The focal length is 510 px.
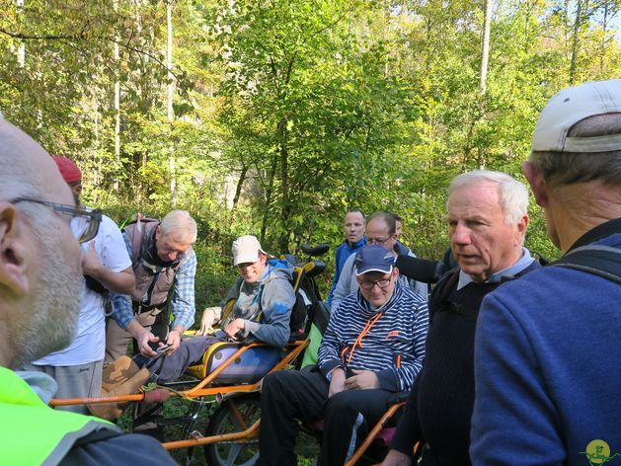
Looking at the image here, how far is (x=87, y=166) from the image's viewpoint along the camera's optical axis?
57.9ft

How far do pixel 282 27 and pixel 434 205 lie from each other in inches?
189

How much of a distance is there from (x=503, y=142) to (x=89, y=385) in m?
13.2

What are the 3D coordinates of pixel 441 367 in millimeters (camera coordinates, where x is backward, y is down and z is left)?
(-1850, 493, -480)

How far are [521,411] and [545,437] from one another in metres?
0.06

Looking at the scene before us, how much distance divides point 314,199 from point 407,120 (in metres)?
2.03

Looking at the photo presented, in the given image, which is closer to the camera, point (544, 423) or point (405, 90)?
point (544, 423)

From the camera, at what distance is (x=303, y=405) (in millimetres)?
3304

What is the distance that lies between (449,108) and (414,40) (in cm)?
884

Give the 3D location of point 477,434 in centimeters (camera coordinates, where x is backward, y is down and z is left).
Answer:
(-101, 40, -33)

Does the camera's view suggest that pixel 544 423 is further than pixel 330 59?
No

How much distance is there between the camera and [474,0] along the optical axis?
2144 centimetres

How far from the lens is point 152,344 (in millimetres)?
3610

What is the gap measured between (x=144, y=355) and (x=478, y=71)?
15120 mm

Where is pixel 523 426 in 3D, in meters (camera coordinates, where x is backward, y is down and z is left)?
(-0.91, 0.35, -0.39)

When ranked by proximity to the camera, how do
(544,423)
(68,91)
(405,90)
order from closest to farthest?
(544,423) < (68,91) < (405,90)

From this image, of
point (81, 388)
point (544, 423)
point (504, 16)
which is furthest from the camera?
point (504, 16)

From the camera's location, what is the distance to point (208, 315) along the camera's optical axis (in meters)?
4.53

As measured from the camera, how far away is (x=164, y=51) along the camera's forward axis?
21.5 meters

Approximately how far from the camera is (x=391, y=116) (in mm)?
8221

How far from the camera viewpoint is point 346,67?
320 inches

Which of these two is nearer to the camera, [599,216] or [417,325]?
[599,216]

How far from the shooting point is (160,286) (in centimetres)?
381
